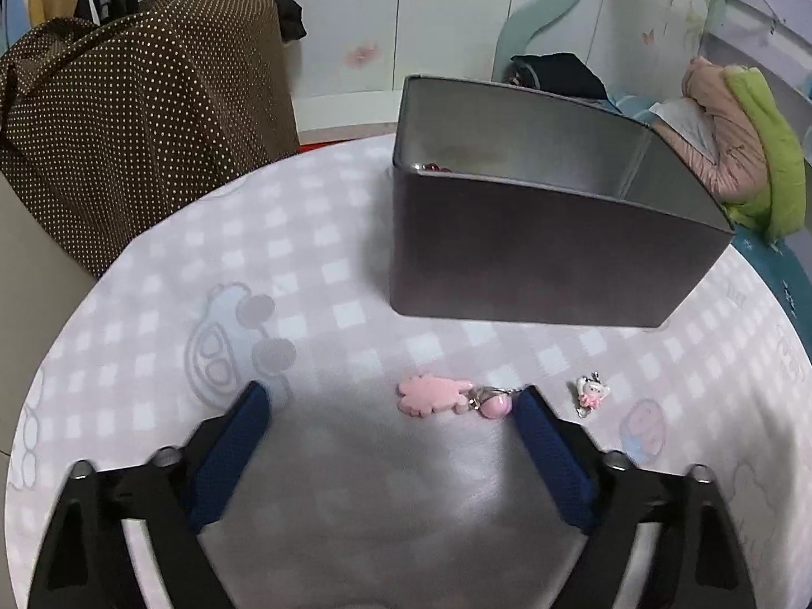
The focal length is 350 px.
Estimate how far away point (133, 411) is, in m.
0.107
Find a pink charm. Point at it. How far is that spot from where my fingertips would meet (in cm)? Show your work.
Where the fingertips would meet: pixel (392, 385), depth ≈ 13.1 cm
Pink charm: pixel (427, 393), depth ≈ 11.7 cm
Ahead = object depth - fingertip depth = 11.7 - 13.1 = -1.4 cm
Right of the fingertips ≈ 1.2 cm
Down from the fingertips ≈ -0.1 cm
Straight-line distance = √(ahead² + right² + down²) = √((-1.4)² + 1.2² + (-0.1)²) = 1.8 cm
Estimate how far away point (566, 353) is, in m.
0.130
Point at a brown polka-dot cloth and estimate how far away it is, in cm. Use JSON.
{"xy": [129, 118], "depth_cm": 33.3}
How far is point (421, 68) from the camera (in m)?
1.024
